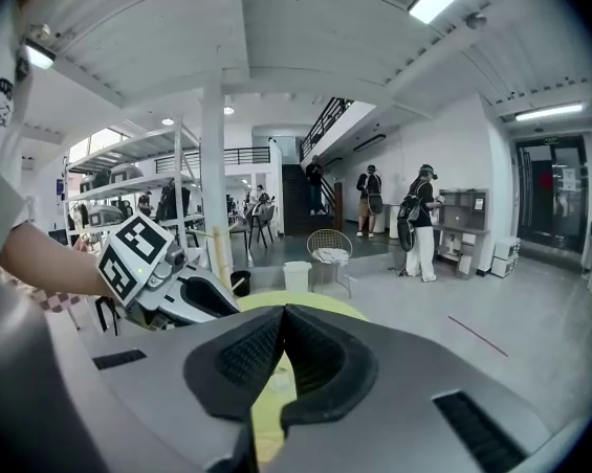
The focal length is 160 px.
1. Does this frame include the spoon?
nope
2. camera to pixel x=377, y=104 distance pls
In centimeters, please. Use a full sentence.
The estimated depth of pixel x=377, y=104 from the camera is 193 cm.
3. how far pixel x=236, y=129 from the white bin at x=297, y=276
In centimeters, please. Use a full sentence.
As the crow flies, pixel x=236, y=129 to the white bin at x=297, y=276 is 462 cm.
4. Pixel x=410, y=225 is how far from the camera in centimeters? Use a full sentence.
Pixel x=410, y=225 sits 191 cm from the camera.
